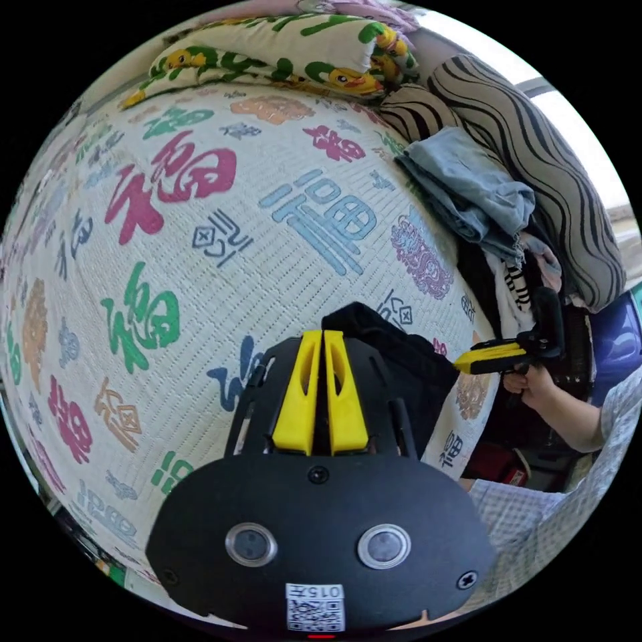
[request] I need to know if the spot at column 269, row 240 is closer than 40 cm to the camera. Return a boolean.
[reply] true
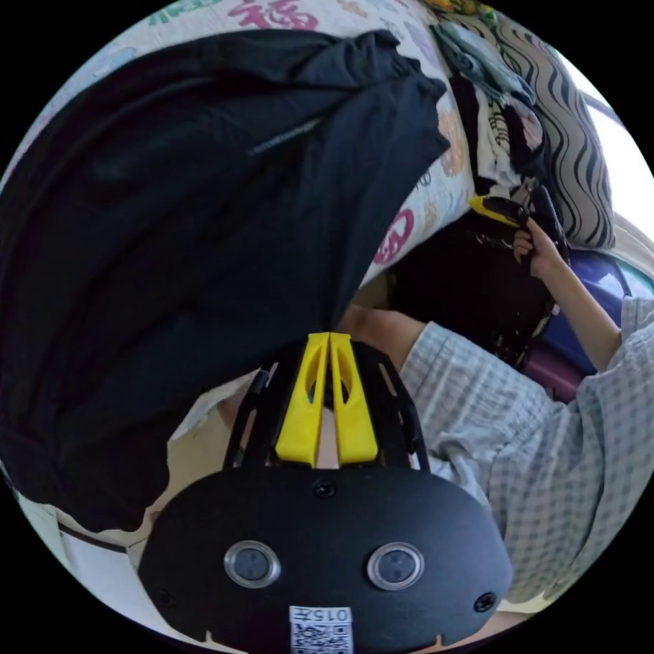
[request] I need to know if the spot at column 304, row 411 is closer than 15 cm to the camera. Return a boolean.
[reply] true
